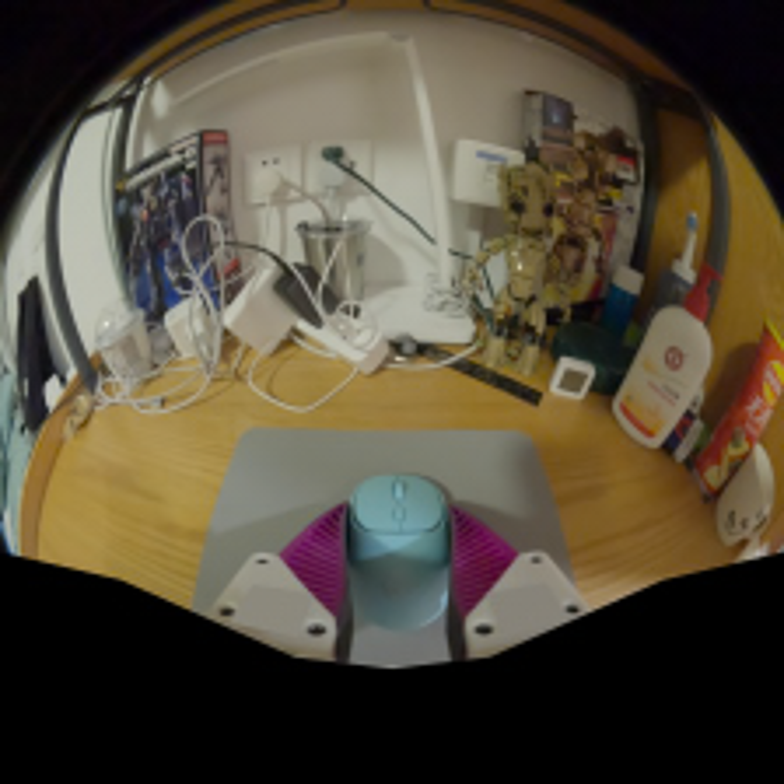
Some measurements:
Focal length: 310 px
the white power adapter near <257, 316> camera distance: 30.6 centimeters.
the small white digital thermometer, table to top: 4.0 centimeters.
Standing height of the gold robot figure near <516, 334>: 21.3 centimeters.
